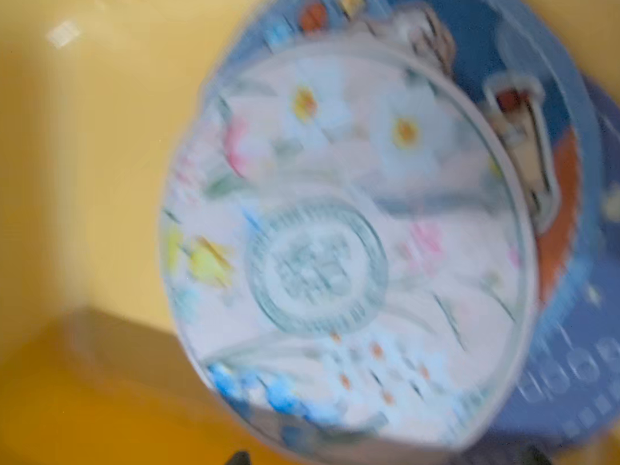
Looking through the camera, the spot at (322, 332) is about 162 millimeters away.
Of the spot at (258, 8) and the spot at (595, 144), the shallower in depth is the spot at (595, 144).
The camera is separated from the spot at (54, 29) by 251 millimeters.
The camera sees the spot at (270, 396) at a depth of 180 millimeters.
The estimated depth of the spot at (193, 300) from the camera is 196 millimeters.
